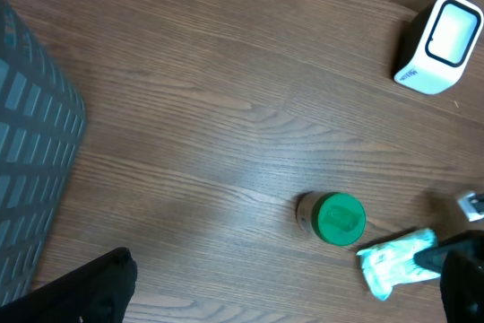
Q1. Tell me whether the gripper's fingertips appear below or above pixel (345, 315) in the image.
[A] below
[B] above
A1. [B] above

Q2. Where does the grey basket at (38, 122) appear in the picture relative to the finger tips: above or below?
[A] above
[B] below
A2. [A] above

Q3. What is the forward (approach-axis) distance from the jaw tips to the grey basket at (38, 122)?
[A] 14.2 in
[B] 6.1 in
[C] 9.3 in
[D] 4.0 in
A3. [B] 6.1 in

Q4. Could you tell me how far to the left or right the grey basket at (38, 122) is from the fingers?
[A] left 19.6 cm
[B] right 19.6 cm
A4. [A] left 19.6 cm

